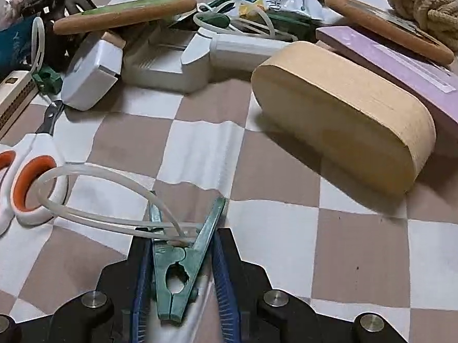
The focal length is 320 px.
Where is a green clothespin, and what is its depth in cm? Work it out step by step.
Location: (172, 262)
Opposite edges: (152, 244), (202, 262)
Span in the image = √((202 - 152)² + (262 - 244)²) = 53 px
Physical span ≈ 1.9 cm
Distance from the camera = focal length · physical span / span in the image = 320 · 1.9 / 53 = 11.5 cm
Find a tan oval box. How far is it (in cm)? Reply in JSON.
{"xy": [351, 115], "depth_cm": 10.9}
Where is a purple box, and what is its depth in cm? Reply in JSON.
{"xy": [455, 93], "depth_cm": 10.8}
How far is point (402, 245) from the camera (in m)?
0.10
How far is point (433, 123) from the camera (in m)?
0.10
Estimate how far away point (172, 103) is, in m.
0.18
